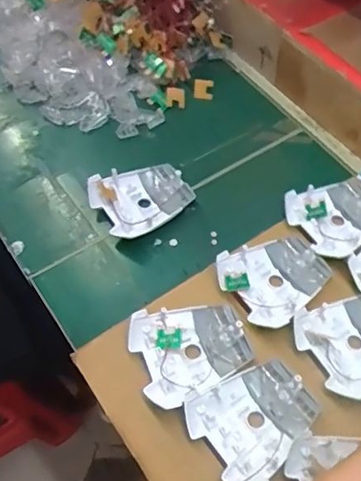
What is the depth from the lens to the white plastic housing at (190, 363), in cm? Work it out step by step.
Edge pixels: (128, 350), (252, 351)
True span across the view ≈ 12.3 cm
Span in pixels = sqrt((252 - 128)^2 + (351 - 350)^2) = 124 px
Focal length ≈ 510 px
Depth = focal length * true span / span in pixels = 510 * 12.3 / 124 = 50.6 cm
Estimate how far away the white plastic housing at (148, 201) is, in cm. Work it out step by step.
Edge pixels: (88, 197), (196, 197)
True span across the view ≈ 13.0 cm
Span in pixels = 196 - 88 = 108 px
Depth = focal length * true span / span in pixels = 510 * 13.0 / 108 = 61.4 cm
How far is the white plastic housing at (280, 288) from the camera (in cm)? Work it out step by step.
Edge pixels: (219, 253), (287, 324)
True span across the view ≈ 10.6 cm
Span in pixels = sqrt((287 - 219)^2 + (324 - 253)^2) = 98 px
Depth = focal length * true span / span in pixels = 510 * 10.6 / 98 = 55.2 cm
